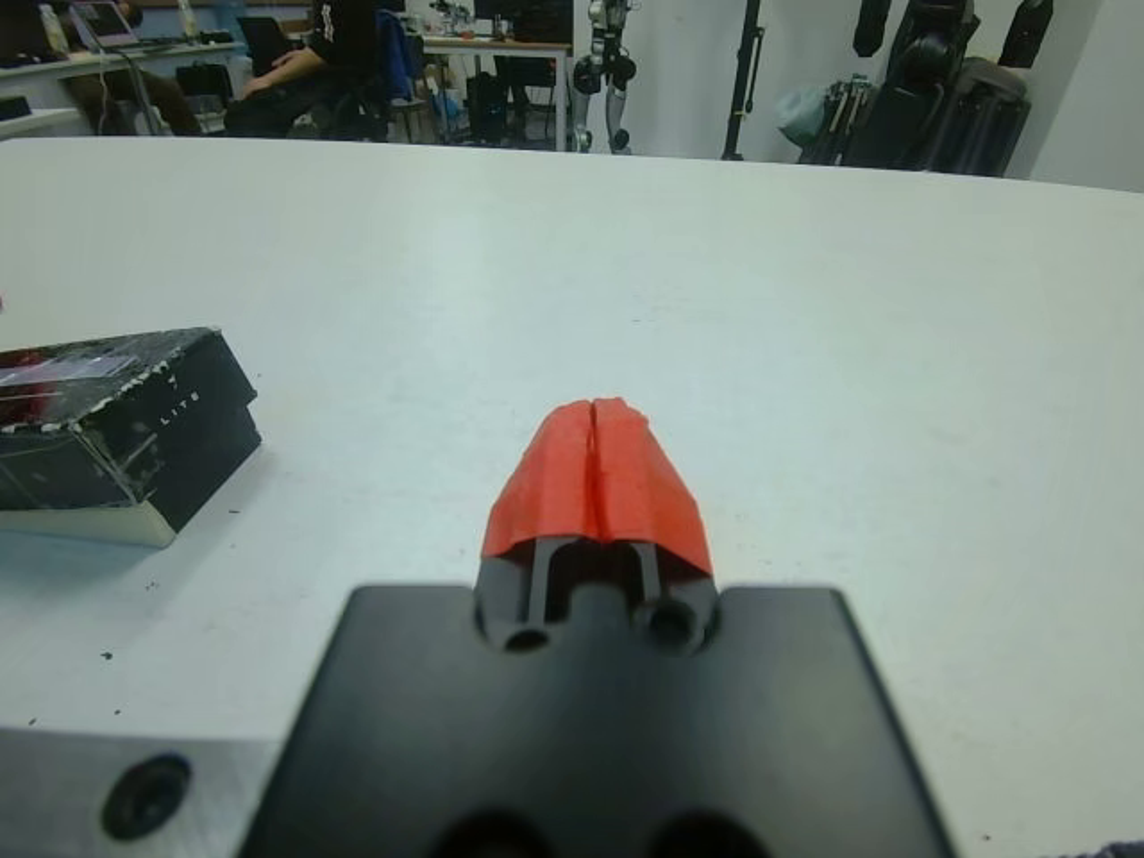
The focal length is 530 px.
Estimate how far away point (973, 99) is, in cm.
188.5
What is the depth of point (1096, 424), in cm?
19.7
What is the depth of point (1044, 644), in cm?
12.2
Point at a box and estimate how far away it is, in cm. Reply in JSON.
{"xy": [126, 429], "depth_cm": 12.8}
